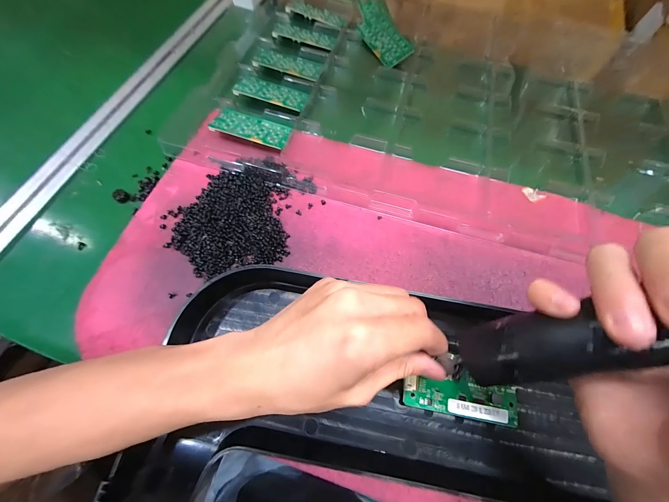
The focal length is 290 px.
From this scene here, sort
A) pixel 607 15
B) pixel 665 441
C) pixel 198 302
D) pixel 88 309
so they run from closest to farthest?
pixel 665 441 < pixel 198 302 < pixel 88 309 < pixel 607 15

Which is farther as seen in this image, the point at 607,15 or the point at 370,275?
the point at 607,15

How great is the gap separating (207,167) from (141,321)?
18.2 centimetres

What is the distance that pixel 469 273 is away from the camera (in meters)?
0.30

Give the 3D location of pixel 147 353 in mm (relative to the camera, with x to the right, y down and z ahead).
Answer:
(-125, 68, 195)

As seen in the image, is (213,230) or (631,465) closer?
(631,465)

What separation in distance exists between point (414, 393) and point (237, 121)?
35.3 cm

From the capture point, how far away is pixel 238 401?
0.16m

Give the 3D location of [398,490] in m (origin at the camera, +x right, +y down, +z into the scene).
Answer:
(0.050, 0.187, 0.226)

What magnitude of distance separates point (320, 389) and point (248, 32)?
1.623 feet

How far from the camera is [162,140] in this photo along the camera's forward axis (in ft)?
1.11

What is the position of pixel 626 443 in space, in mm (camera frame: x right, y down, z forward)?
(141, 93, 141)

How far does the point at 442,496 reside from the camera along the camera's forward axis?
22.7 centimetres

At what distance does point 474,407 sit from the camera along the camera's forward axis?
0.793 feet

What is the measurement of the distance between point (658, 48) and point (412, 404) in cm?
104.2

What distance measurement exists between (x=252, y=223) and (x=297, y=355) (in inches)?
7.50

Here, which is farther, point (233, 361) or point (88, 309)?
point (88, 309)

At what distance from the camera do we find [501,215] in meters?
0.33

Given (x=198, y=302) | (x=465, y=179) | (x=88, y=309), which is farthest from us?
(x=465, y=179)

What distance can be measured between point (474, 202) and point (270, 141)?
0.25m

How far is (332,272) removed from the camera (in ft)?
0.97

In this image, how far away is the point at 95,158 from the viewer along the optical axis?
0.34 metres

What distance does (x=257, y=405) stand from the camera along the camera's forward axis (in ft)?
0.54
